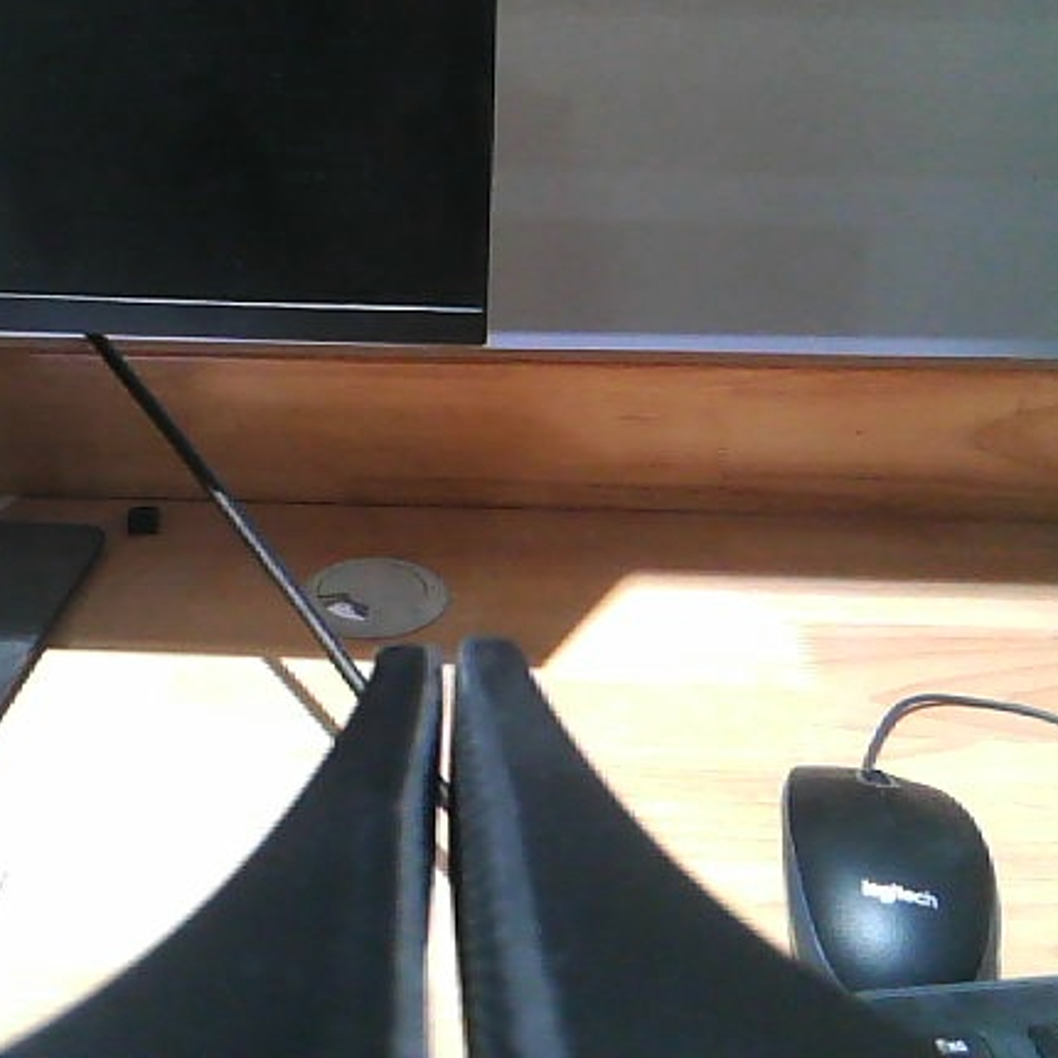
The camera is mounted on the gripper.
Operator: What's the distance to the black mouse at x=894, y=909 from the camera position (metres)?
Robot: That's 0.358 m.
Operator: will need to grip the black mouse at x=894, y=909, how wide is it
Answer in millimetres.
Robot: Close to 62 mm.
